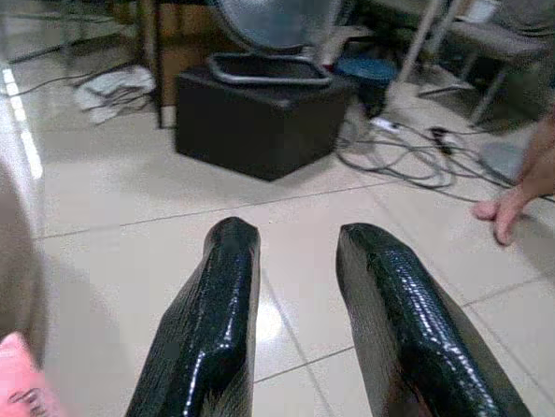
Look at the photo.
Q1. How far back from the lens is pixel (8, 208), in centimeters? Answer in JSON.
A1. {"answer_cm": 61.9}

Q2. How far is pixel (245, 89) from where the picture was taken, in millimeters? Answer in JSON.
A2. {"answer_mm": 1105}

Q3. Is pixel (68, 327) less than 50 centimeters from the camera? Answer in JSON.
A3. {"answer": false}

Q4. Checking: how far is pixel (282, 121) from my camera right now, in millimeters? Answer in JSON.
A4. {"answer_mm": 1108}

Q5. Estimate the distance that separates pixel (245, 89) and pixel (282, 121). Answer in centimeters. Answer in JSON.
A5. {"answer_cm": 14.4}

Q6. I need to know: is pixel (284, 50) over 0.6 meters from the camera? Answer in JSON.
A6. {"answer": true}

